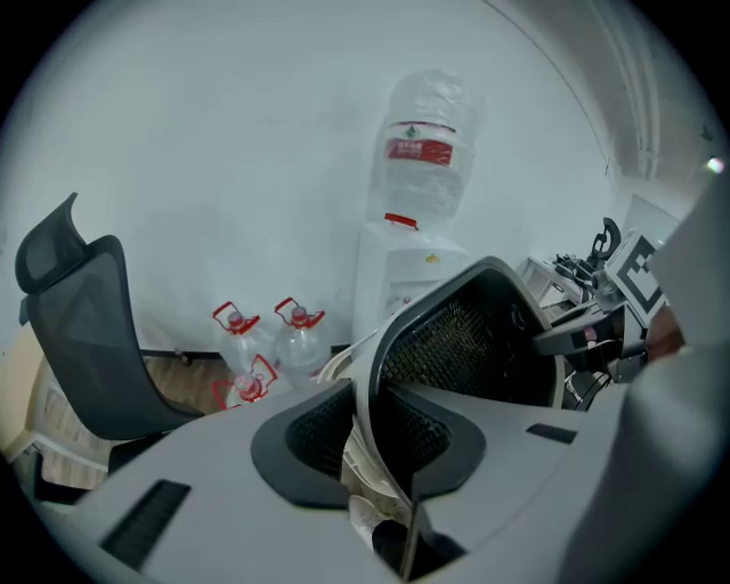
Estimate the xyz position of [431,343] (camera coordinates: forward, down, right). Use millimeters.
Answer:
(162, 51, 67)

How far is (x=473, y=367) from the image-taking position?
0.171 metres

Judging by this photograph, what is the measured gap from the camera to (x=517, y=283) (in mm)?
164

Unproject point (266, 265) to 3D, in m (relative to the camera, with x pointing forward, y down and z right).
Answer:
(0.648, -0.116, -0.407)

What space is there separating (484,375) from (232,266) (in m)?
0.846

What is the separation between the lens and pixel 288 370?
2.351ft

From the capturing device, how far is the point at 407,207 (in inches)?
17.73

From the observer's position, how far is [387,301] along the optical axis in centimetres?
54.9

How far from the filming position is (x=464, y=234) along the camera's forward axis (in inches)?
31.38

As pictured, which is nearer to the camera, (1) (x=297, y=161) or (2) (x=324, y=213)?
(1) (x=297, y=161)

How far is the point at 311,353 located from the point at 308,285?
0.298 metres

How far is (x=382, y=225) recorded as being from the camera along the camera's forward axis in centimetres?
52.8

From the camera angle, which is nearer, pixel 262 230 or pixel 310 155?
pixel 310 155

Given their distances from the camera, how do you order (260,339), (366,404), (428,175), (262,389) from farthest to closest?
(260,339) → (262,389) → (428,175) → (366,404)

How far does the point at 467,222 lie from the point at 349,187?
1.989 ft

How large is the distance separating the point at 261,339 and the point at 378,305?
517 millimetres

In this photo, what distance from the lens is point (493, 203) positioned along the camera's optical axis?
725mm

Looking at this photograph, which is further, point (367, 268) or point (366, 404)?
point (367, 268)

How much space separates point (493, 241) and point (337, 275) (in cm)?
94.3

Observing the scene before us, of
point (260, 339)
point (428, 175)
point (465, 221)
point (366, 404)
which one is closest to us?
point (366, 404)

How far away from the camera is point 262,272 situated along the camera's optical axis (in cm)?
65.9

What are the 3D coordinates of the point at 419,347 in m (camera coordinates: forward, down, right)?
(0.157, 0.052, 0.052)

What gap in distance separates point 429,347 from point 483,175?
0.914 m
